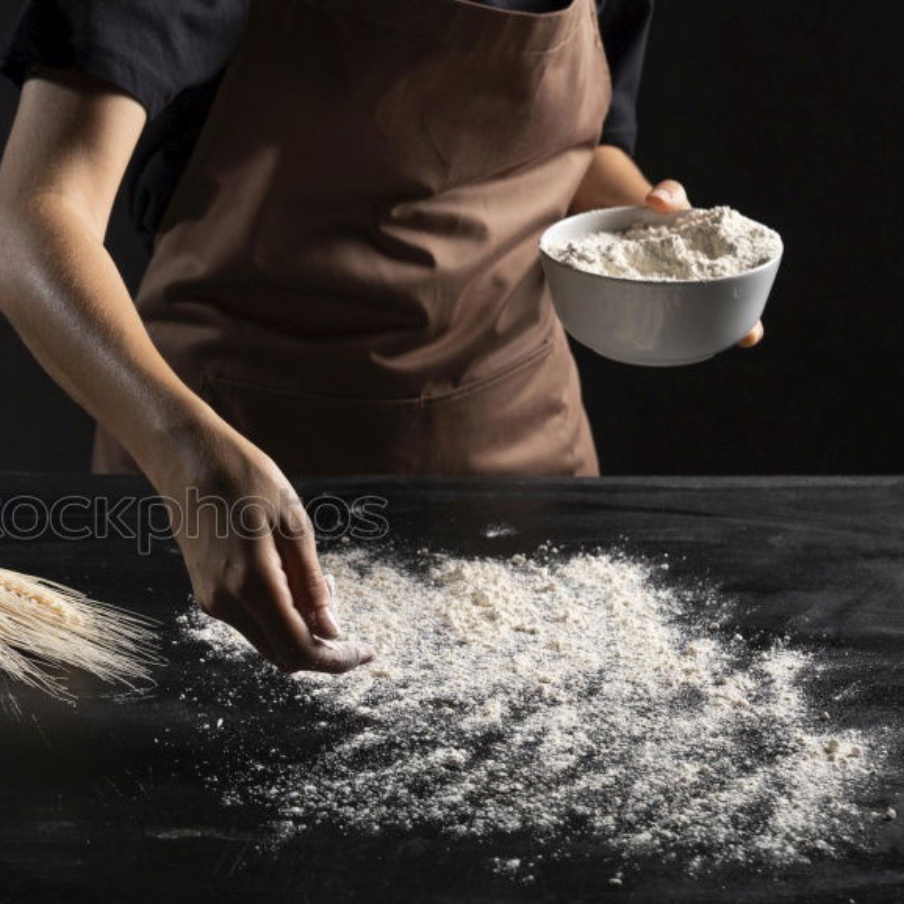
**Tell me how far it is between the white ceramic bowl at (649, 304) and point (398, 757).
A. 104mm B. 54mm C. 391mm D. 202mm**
C

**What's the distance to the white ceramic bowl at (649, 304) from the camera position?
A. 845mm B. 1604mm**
B

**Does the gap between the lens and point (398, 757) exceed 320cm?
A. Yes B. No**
B

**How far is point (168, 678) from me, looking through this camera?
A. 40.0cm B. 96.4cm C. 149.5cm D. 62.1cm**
C

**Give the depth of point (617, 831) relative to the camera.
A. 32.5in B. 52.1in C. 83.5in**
B

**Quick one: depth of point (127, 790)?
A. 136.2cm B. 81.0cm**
A

